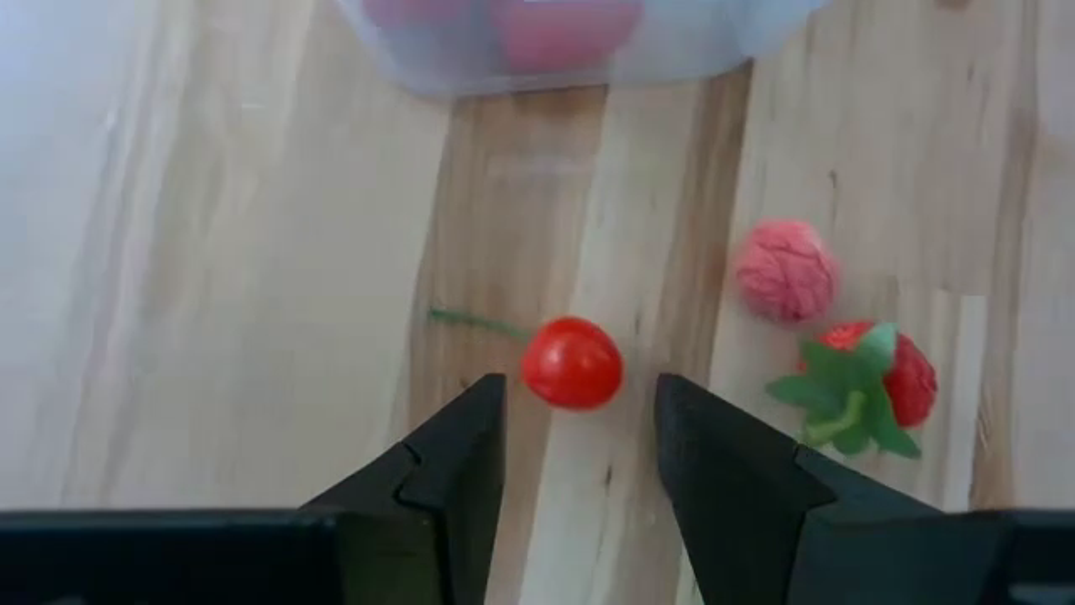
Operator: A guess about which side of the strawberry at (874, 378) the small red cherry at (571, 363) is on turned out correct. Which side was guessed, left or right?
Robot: left
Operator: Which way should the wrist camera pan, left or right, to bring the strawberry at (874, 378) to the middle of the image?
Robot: right
